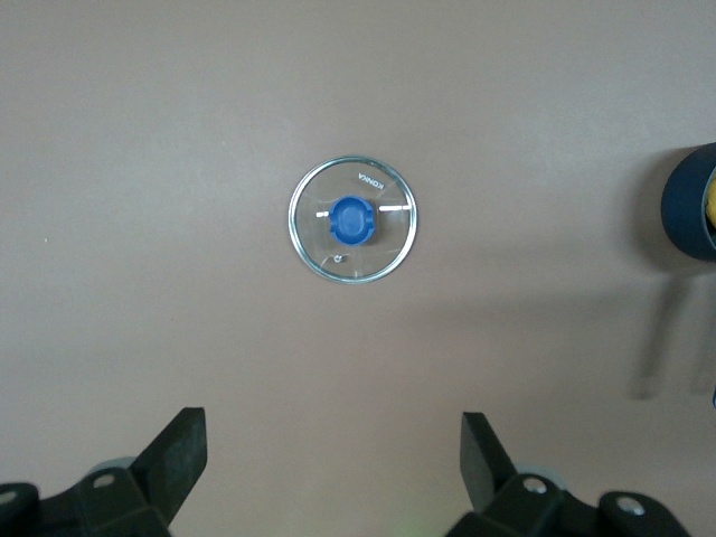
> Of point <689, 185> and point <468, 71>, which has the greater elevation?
point <689, 185>
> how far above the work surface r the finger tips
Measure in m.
0.443 m
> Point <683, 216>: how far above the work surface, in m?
0.052 m
